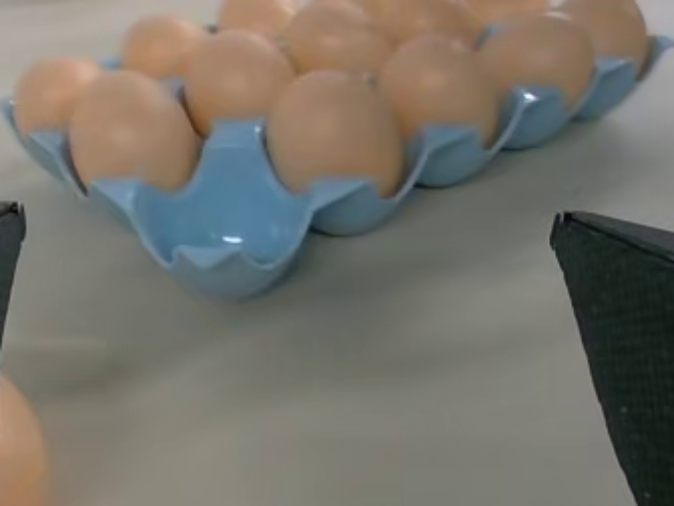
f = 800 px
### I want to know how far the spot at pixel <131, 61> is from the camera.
28.8 centimetres, roughly.

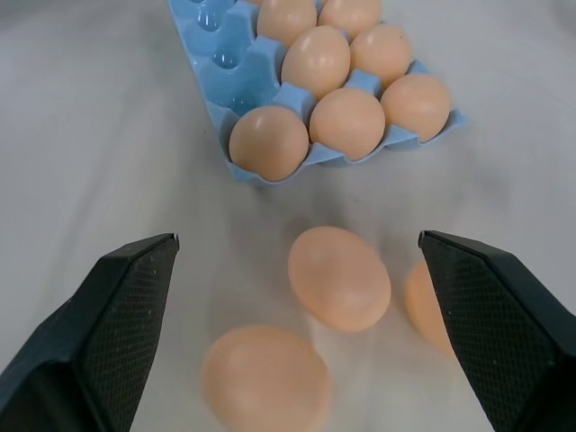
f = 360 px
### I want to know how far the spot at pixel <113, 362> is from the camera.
6.3 centimetres, roughly.

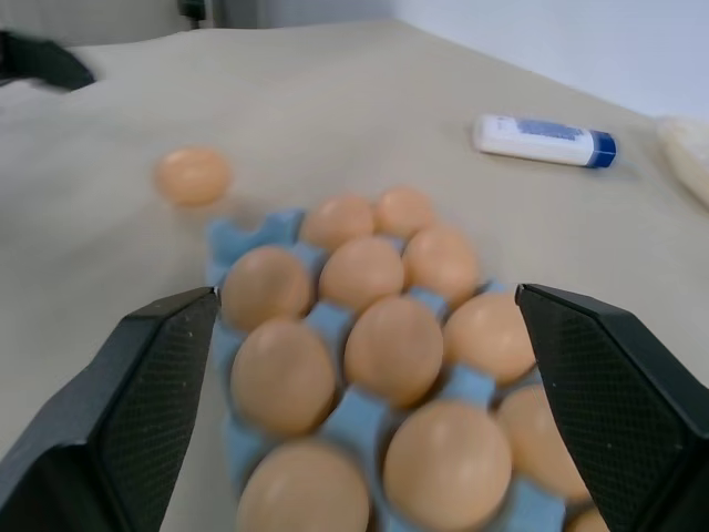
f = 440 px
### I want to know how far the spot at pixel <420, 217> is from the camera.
26.9 centimetres, roughly.

